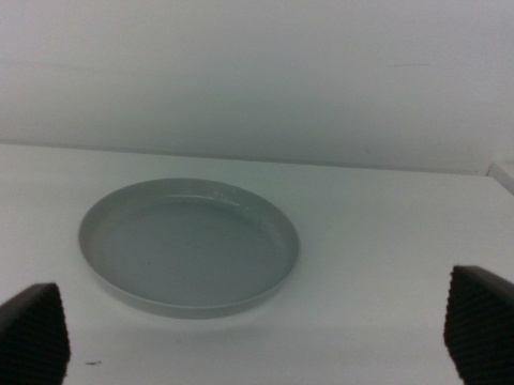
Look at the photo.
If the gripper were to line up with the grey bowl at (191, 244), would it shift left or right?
left
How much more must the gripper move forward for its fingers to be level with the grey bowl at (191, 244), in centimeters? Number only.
29.0
